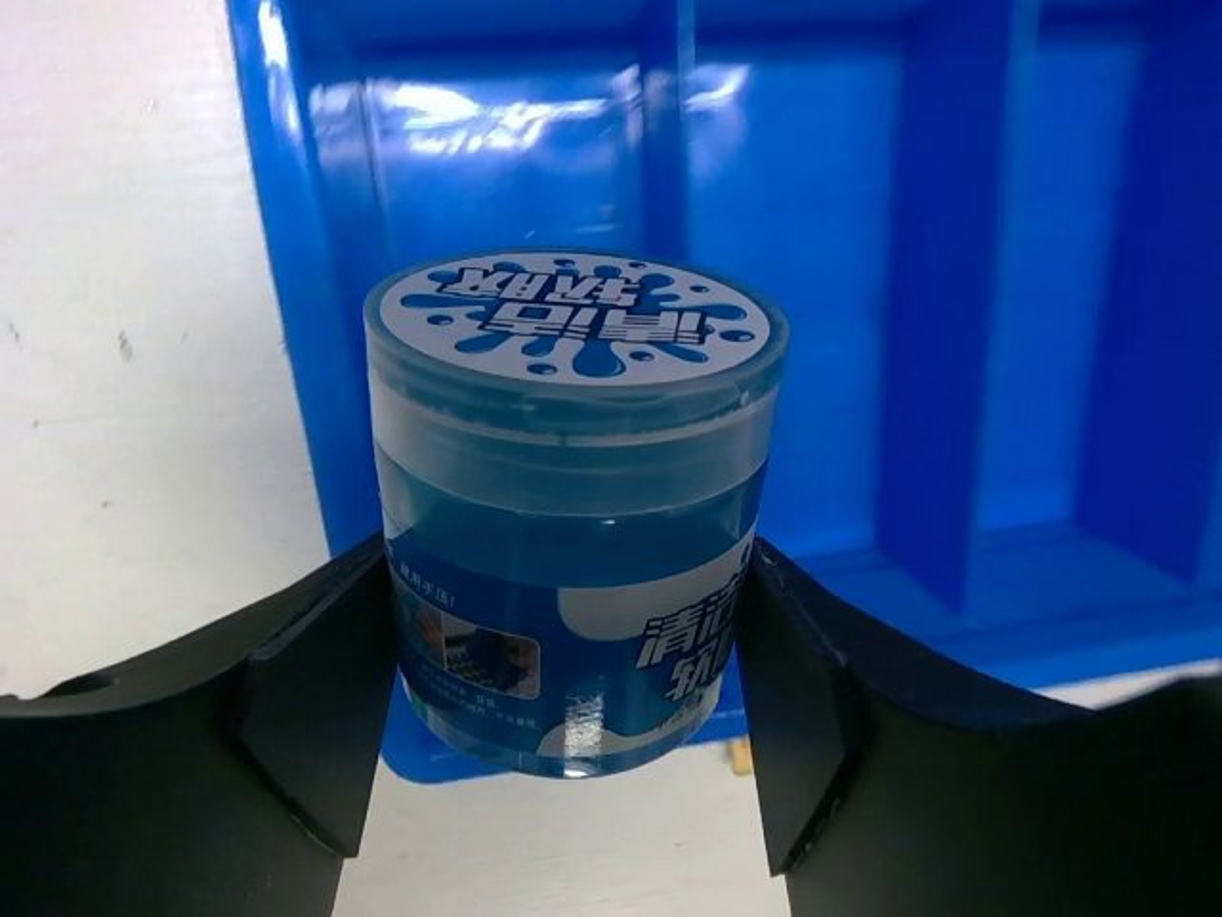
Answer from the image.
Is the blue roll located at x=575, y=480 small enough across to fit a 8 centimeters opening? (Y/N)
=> Y
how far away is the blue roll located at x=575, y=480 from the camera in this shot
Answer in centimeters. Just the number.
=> 9
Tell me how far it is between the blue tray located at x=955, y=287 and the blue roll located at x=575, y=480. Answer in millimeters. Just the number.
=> 176
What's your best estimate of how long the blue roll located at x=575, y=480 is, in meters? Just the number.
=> 0.09
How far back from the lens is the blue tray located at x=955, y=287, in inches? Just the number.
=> 9
